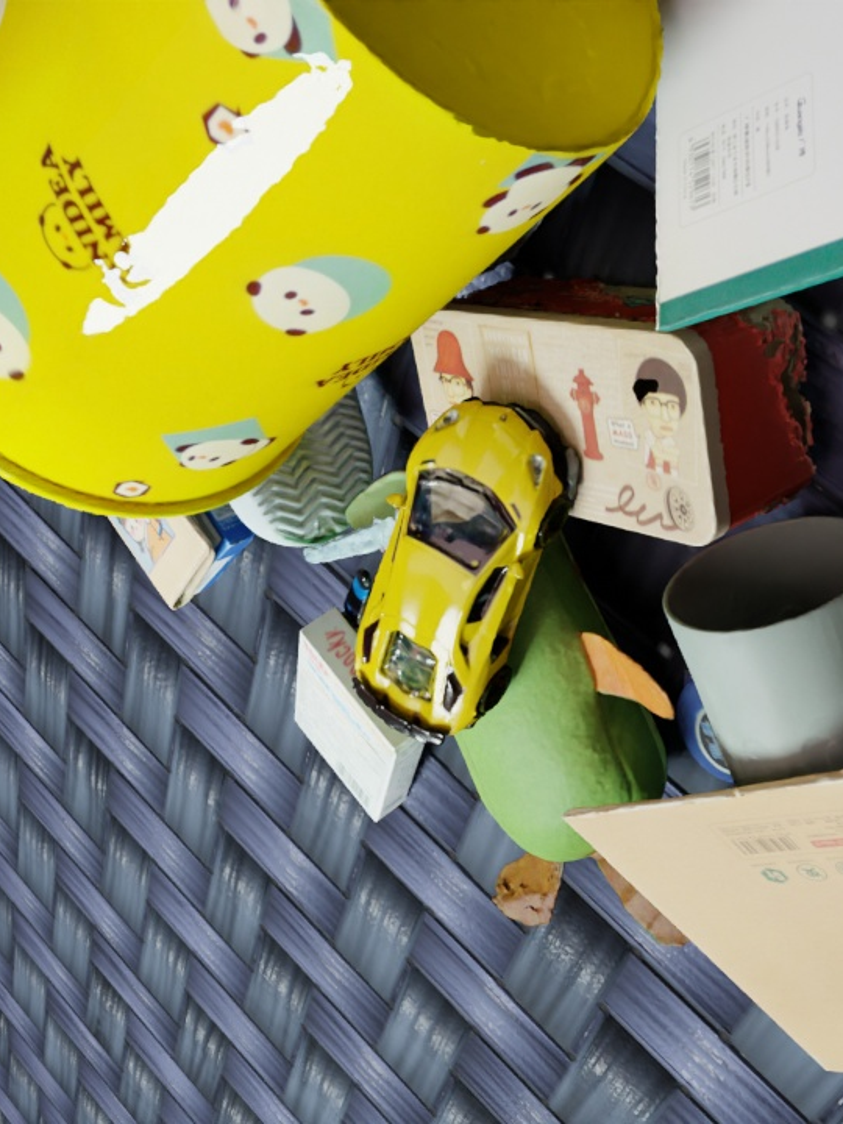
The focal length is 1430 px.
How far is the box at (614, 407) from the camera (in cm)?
59.3
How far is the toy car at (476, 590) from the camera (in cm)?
60.0
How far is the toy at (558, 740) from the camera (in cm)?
68.3
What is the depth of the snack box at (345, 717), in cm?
81.4
